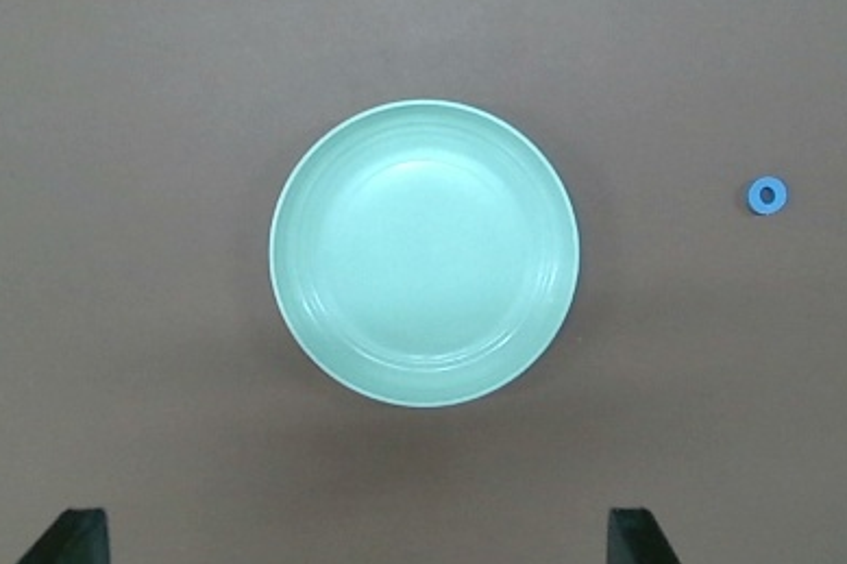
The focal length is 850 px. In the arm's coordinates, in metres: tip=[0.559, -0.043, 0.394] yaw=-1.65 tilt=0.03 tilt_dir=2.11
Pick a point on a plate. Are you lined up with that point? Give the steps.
Plate: pixel (423, 225)
Going straight down, the gripper lands at: (415, 237)
Offset right in the image ~ 0.005 m
Offset up in the image ~ 0.008 m
Image right, in the arm's axes = (cos(yaw), sin(yaw)) = (cos(-1.65), sin(-1.65)) = (-0.079, -0.997)
Image up, in the arm's axes = (-sin(yaw), cos(yaw)) = (0.997, -0.079)
Move = offset right * image right + offset up * image up = 0.005 * (-0.079, -0.997) + 0.008 * (0.997, -0.079) = (0.008, -0.006) m
New position = tip + move = (0.559, -0.043) + (0.008, -0.006) = (0.567, -0.049) m
Distance to move = sqrt(0.008**2 + (-0.006)**2) = 0.010 m
Lined up (within 0.02 m)? 0.010 < 0.02, so yes
